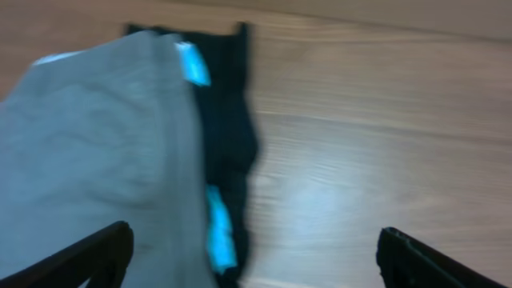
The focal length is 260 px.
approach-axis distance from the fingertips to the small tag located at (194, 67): 0.284 meters
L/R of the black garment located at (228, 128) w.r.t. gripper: left
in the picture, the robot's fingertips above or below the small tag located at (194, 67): below
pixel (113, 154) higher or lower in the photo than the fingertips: higher
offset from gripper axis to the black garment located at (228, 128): 0.035 meters left; 0.052 meters down
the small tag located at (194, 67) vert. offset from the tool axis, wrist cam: 0.012 meters up
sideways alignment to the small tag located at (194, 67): 0.083 meters left
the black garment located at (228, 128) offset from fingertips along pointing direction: 0.228 meters
